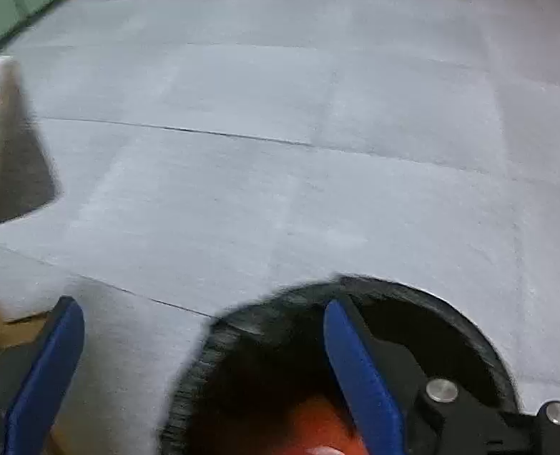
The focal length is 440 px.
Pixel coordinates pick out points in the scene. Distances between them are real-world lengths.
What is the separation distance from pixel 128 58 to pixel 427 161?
3.558ft

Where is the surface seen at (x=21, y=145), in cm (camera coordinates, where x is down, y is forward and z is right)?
(-11.7, 55.1, -37.3)

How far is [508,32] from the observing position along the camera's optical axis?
1.382 meters

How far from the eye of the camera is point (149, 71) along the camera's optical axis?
133.7 cm

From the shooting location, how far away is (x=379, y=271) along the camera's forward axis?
2.607 ft

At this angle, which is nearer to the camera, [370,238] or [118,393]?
[118,393]

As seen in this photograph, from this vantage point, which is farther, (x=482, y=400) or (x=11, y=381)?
(x=482, y=400)

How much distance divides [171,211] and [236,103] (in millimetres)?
404

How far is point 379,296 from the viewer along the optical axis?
42.8 centimetres

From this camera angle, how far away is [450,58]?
126.1 centimetres

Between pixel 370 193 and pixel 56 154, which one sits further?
pixel 56 154

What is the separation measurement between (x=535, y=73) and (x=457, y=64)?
284 millimetres

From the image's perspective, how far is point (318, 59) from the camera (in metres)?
1.289

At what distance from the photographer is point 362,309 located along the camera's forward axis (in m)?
0.435

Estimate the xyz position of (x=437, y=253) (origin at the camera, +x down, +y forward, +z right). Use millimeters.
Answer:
(53, 809, 304)

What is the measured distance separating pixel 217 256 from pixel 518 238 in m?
0.614

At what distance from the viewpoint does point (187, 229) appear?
0.889 metres
